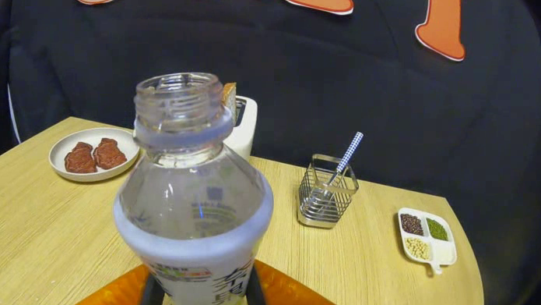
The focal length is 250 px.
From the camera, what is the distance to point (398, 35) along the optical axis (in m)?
0.424

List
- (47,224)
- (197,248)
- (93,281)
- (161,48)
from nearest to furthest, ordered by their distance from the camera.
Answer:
(197,248) < (93,281) < (47,224) < (161,48)

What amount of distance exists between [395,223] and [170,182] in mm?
483

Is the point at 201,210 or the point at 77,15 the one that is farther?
the point at 77,15

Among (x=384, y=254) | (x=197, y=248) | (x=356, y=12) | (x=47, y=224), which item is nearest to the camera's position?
(x=197, y=248)

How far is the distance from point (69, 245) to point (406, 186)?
0.716 m

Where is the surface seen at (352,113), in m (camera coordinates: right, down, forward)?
(0.179, -0.094, 0.525)

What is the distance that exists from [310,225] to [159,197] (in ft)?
1.195

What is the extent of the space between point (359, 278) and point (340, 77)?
0.413 meters

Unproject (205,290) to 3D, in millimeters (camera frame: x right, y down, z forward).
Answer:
(-24, 67, 91)

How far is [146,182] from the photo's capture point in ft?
0.249

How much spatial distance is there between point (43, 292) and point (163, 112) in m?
0.329

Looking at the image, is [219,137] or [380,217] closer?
[219,137]

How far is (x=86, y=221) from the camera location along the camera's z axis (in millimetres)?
300

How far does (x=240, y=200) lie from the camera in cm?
8.4

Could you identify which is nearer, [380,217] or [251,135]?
[251,135]

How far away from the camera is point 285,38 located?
1.536ft

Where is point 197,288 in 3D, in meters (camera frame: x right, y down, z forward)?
(-0.027, 0.064, 0.088)

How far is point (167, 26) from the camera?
1.575 ft

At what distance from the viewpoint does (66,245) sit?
24.8 centimetres

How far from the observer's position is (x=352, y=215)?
1.455 ft

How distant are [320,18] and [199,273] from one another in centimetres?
51.7

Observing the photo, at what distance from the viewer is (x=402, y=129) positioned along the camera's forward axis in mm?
523
